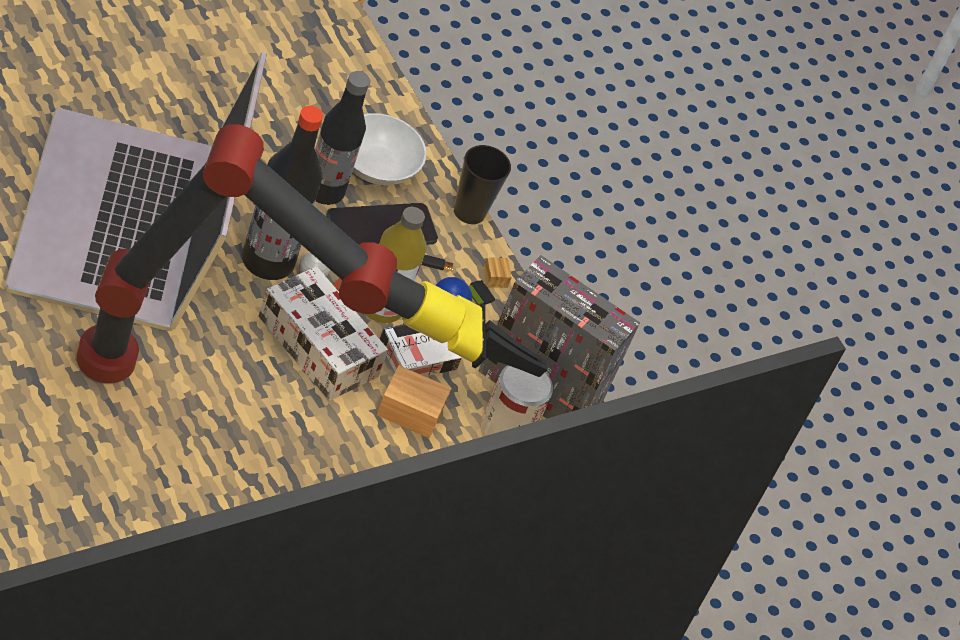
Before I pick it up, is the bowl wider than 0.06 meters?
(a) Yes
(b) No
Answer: a
